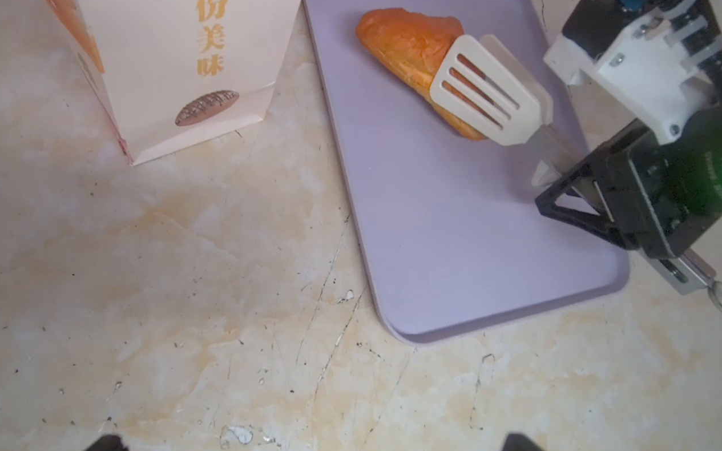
Query: Pixel [366, 171] or pixel [9, 277]: which one is nearer the camera?
Result: Pixel [9, 277]
Query: Which has the larger distance to the camera, pixel [527, 362] or pixel [108, 282]?
Result: Pixel [527, 362]
Query: Find the distance between pixel [309, 264] and the camera. [millimeters]
Result: 293 mm
